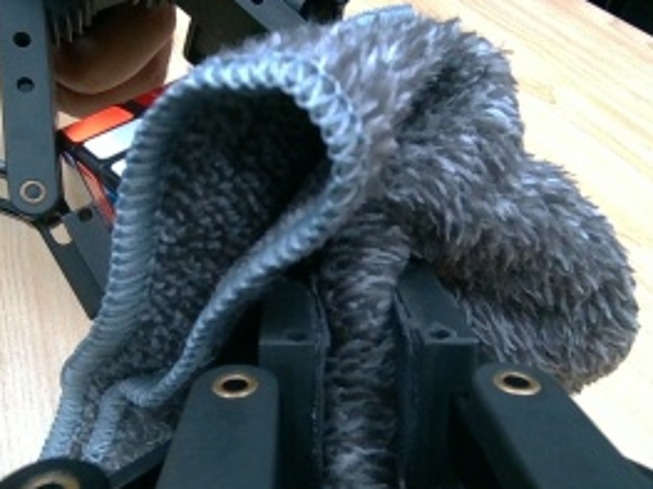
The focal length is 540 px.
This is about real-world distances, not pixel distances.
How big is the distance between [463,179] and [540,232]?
0.017 metres

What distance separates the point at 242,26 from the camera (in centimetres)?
14.2

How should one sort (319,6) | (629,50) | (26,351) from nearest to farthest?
1. (319,6)
2. (26,351)
3. (629,50)

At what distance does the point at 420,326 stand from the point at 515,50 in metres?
0.443

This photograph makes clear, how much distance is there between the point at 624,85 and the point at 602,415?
31.0 centimetres

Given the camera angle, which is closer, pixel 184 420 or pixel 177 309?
pixel 184 420

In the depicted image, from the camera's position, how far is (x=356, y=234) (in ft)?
0.298

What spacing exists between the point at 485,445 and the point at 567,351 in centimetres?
4.6

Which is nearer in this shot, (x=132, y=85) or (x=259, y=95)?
(x=259, y=95)

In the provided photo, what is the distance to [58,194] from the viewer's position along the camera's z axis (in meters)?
0.110

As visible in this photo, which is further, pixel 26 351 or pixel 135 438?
pixel 26 351

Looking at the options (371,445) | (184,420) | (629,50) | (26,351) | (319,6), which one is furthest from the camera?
(629,50)

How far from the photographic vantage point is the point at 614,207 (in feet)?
1.056

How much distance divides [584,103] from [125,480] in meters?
0.426

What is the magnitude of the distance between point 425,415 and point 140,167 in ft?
0.181

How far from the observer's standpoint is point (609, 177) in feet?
1.125

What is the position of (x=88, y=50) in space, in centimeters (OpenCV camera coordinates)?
(-6.5, -5.3, 14.4)

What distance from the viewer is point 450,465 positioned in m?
0.077

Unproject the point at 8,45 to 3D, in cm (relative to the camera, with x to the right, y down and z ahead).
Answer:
(-6.7, -4.2, 11.0)

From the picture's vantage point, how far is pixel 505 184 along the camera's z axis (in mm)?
94

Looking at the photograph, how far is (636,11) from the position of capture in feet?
4.211

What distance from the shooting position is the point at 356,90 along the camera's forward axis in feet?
0.256

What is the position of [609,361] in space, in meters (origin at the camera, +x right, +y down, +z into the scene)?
(0.054, 0.022, 0.105)
